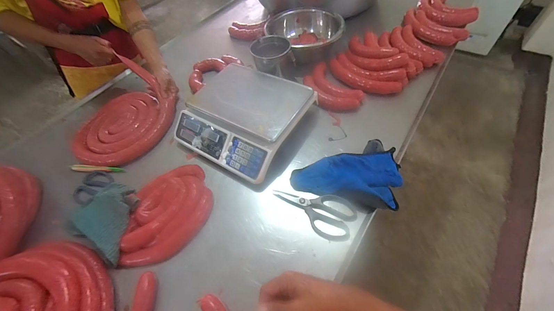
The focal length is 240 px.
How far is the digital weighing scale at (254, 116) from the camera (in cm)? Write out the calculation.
Endpoints: (271, 74), (218, 165)
Physical span ~ 31.6 cm
Span in pixels = sqrt((271 - 218)**2 + (165 - 74)**2) = 105 px
Depth = focal length * physical span / span in pixels = 240 * 31.6 / 105 = 72.2 cm
